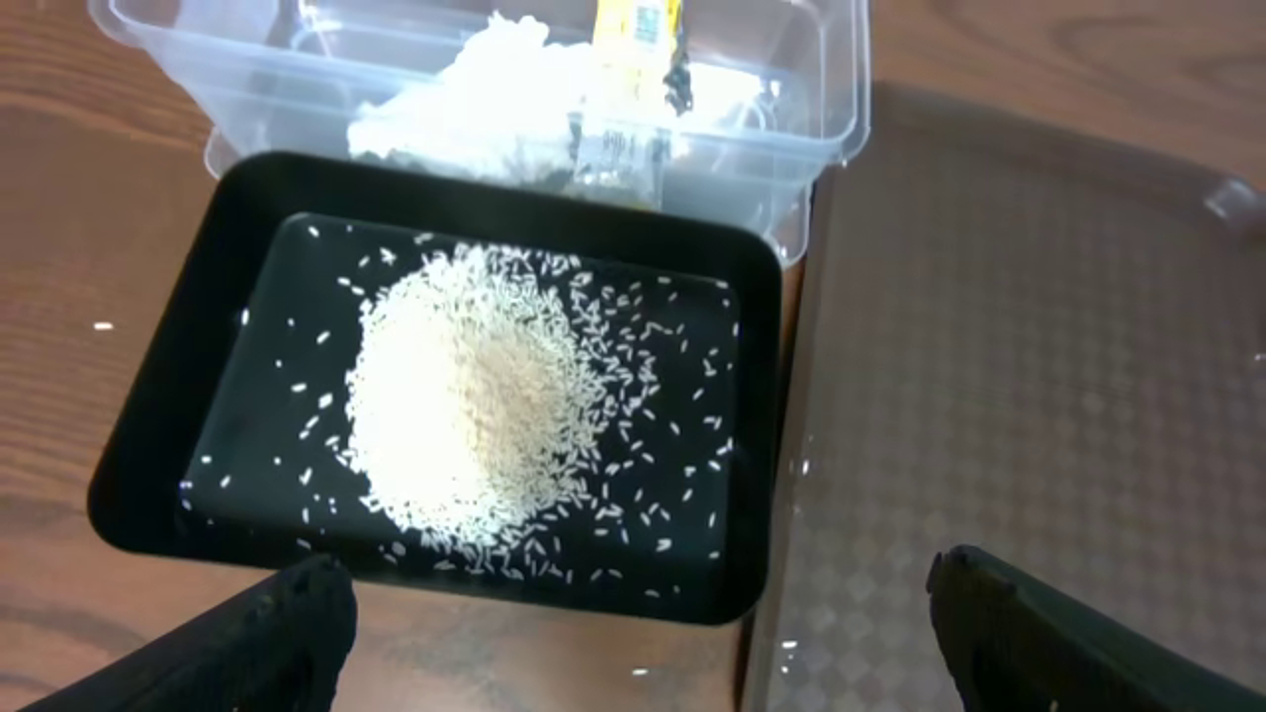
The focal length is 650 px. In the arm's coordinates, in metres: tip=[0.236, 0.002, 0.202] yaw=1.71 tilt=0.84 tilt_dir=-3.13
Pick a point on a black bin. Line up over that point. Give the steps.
Black bin: at (180, 436)
Where the gripper would land: (571, 602)
Offset right in the picture: about -0.178 m
Offset up in the picture: about 0.067 m
Picture right, in the arm's axes = (cos(yaw), sin(yaw)) = (cos(1.71), sin(1.71)) = (-0.139, 0.990)
Picture up, in the arm's axes = (-sin(yaw), cos(yaw)) = (-0.990, -0.139)
Move = offset right * picture right + offset up * picture up = -0.178 * (-0.139, 0.990) + 0.067 * (-0.990, -0.139) = (-0.042, -0.186) m
Goal = tip + move = (0.236, 0.002) + (-0.042, -0.186) = (0.194, -0.184) m
Length of the move = sqrt((-0.042)^2 + (-0.186)^2) = 0.191 m
Lined up to begin with (within 0.02 m)? 0.191 >= 0.02, so no
